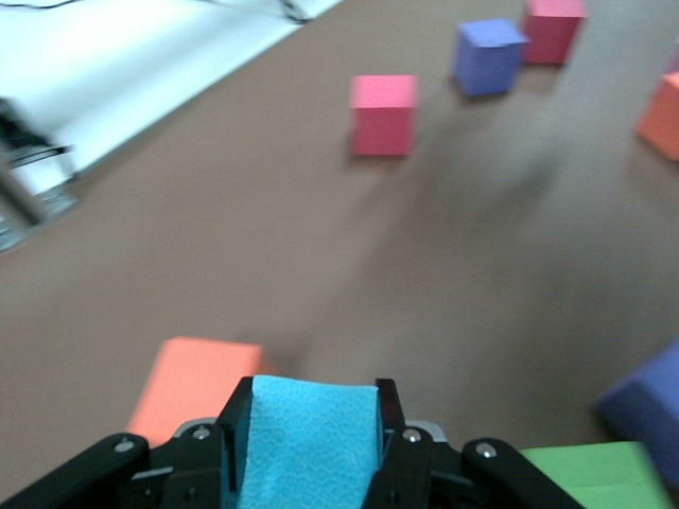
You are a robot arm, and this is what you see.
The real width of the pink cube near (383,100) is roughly 2.4 inches.
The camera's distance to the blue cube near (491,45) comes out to 18.1 inches.
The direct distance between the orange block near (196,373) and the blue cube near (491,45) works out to 17.9 inches.
